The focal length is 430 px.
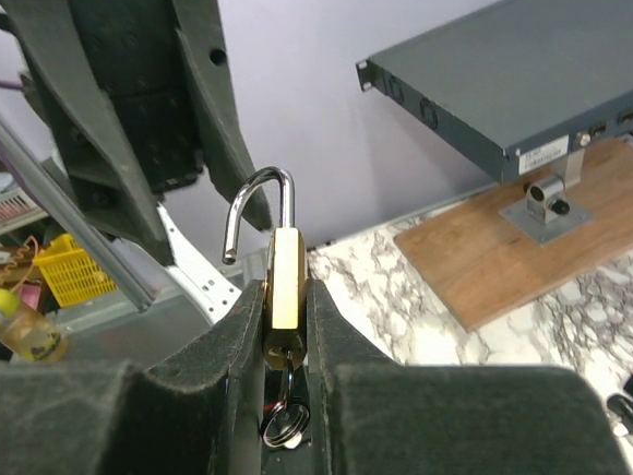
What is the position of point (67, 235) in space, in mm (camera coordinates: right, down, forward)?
(-1221, -10, 2056)

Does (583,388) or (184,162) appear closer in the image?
(583,388)

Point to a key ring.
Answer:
[285,418]

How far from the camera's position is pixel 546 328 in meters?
0.575

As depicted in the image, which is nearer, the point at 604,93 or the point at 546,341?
the point at 604,93

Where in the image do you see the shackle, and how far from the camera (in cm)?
(255,192), 16.4 cm

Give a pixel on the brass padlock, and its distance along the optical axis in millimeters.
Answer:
(287, 285), 118 millimeters

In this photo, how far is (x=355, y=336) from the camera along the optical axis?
94 millimetres

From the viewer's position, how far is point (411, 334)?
2.053 ft

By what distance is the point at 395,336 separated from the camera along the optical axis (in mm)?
632

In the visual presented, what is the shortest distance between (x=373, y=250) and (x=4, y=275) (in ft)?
6.322

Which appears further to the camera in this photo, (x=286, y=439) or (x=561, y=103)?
(x=286, y=439)

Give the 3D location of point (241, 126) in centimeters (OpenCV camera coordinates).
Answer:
(-11.9, -17.6, 67.5)

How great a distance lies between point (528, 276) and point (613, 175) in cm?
25.9

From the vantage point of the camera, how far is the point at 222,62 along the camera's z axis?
190 millimetres

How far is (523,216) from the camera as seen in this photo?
2.295 feet

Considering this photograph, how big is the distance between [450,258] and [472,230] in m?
0.069

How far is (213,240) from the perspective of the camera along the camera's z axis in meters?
0.804

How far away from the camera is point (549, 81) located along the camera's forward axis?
41.8cm

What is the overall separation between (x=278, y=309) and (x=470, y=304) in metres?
0.562
